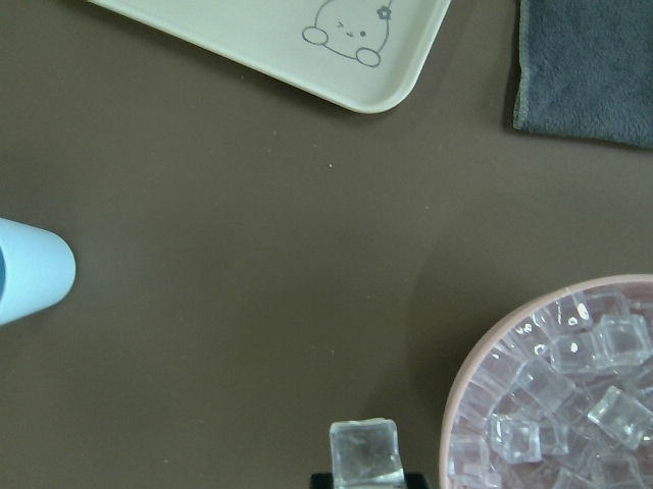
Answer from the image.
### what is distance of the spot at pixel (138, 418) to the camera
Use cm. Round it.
Roughly 35 cm.

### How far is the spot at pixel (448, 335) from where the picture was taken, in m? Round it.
It's roughly 0.33 m from the lens.

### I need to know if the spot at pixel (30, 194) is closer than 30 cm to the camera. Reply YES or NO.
NO

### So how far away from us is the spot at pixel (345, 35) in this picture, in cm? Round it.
Looks like 34 cm.

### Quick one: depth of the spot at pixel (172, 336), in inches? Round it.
14 in or so.

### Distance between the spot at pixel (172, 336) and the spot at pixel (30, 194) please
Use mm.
About 153 mm.

